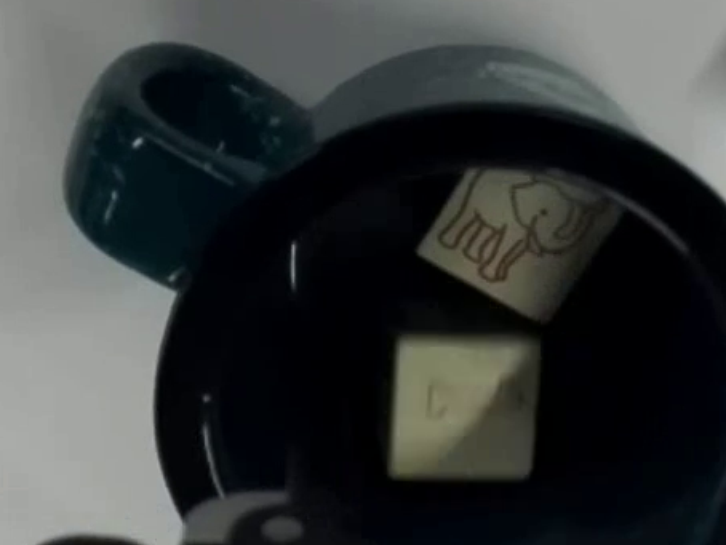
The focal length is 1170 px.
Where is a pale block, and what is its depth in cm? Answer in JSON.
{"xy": [523, 226], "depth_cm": 22.7}
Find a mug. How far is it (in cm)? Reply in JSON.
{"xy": [261, 197], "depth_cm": 17.9}
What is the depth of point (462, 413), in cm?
23.4
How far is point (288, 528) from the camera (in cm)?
12.3
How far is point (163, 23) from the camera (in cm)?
26.1
